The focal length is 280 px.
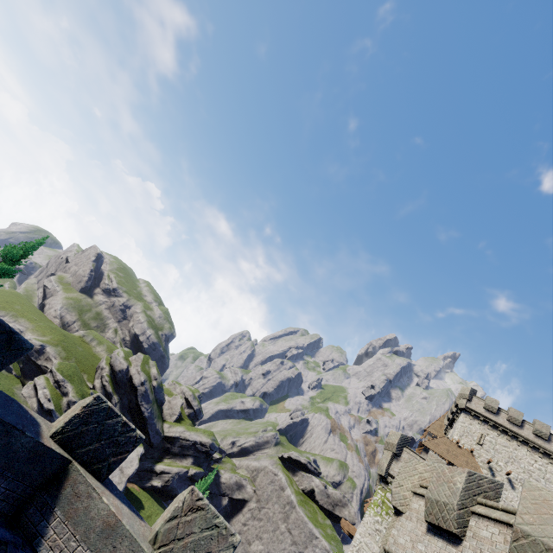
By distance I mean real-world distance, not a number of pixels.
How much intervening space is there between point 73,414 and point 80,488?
1.25 m

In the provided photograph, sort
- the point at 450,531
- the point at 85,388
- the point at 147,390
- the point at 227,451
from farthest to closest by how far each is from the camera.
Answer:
the point at 227,451, the point at 147,390, the point at 85,388, the point at 450,531

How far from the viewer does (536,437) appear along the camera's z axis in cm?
3312

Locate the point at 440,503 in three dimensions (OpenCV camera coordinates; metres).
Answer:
(5.19, 7.19, 8.77)

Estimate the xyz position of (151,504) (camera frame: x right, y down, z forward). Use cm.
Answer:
(-2074, 3783, 4594)

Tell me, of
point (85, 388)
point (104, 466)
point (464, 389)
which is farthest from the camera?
point (85, 388)

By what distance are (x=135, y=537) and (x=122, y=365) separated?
180 feet

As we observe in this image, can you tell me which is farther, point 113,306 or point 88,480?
point 113,306

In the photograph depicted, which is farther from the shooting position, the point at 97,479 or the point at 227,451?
the point at 227,451

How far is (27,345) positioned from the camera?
14.7 feet

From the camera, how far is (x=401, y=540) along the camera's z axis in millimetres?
9586

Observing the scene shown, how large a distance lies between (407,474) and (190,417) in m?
62.4

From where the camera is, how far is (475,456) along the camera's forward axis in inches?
1312

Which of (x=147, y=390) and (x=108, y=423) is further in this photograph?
(x=147, y=390)

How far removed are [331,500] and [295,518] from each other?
39.7ft

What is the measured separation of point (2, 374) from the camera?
43.1 meters

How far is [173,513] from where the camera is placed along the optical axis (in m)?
5.22

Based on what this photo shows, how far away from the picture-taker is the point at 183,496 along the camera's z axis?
539 centimetres

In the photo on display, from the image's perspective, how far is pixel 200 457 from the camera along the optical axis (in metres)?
53.7

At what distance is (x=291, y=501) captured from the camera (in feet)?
177

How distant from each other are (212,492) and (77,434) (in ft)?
216

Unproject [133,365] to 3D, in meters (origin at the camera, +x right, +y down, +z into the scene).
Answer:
(-27.41, 17.14, 53.00)

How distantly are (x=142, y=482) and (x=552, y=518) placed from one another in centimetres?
6002
